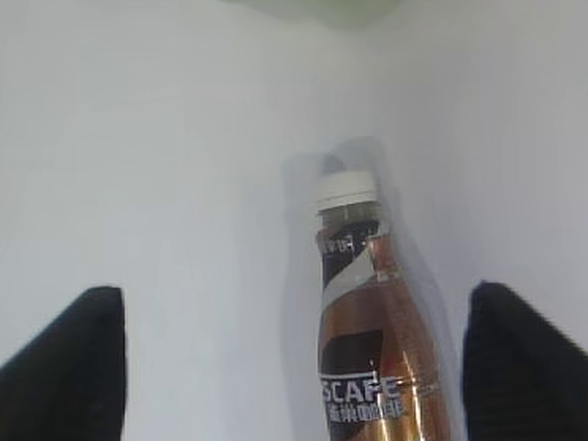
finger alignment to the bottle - 4.4 centimeters to the right; 16.7 centimeters down
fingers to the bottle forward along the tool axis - 19.0 centimeters
